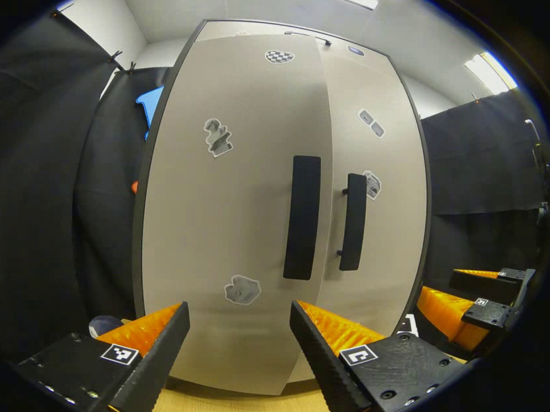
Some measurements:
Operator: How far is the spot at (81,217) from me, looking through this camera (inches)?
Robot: 22.2 in
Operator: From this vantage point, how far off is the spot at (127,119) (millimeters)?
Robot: 687 mm
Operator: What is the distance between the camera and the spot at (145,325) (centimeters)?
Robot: 8.8 cm
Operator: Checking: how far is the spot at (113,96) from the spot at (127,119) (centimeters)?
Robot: 18.5 cm
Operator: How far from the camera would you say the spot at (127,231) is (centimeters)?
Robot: 68.4 cm
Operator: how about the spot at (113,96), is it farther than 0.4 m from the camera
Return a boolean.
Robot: true
